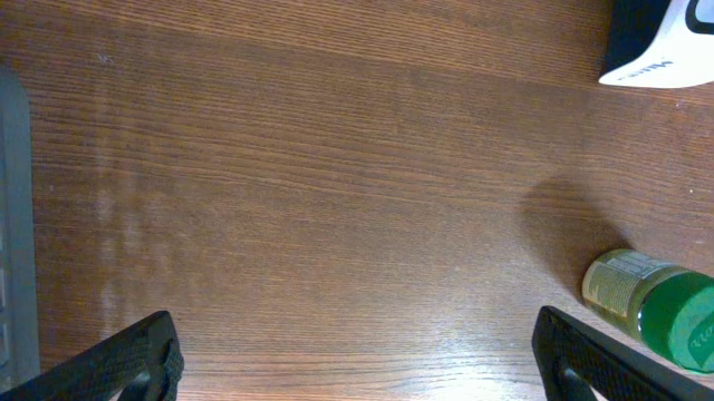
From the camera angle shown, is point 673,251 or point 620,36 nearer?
point 620,36

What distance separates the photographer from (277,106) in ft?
0.891

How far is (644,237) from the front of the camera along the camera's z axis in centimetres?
32.4

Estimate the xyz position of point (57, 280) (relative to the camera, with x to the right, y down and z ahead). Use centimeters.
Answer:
(-23.0, 6.0, 27.3)

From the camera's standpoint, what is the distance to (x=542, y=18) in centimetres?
28.3

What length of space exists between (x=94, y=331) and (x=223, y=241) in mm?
125

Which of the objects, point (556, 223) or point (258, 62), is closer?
point (258, 62)

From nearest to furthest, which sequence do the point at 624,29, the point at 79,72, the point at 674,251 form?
1. the point at 79,72
2. the point at 624,29
3. the point at 674,251

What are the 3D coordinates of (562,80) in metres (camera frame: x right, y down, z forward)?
(0.166, -0.099, 0.293)

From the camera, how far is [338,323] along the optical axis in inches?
11.98

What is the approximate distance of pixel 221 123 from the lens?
10.60 inches

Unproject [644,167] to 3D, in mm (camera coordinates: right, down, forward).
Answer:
(250, -30, 313)

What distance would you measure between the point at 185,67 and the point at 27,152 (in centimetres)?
12.6

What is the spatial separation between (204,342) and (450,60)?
0.299 metres

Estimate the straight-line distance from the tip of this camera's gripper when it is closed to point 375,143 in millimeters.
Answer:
205

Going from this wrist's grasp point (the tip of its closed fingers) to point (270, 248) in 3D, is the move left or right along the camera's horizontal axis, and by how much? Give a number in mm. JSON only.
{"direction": "left", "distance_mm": 69}

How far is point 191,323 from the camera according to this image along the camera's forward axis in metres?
0.291

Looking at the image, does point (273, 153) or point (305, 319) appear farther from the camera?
point (305, 319)

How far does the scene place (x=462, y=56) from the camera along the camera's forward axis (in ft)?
0.922

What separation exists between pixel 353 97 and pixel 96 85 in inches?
7.25

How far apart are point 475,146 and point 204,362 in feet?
0.934

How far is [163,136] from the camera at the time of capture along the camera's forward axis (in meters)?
0.266

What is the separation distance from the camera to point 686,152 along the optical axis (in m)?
0.315

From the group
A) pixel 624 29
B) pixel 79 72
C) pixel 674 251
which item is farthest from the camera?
pixel 674 251

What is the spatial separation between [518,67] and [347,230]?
18.9cm

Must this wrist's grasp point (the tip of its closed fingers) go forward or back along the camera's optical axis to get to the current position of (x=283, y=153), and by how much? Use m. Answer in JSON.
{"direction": "forward", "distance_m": 0.182}

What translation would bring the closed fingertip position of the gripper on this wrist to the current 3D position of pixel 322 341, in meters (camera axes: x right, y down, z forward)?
(-0.029, 0.085, 0.210)
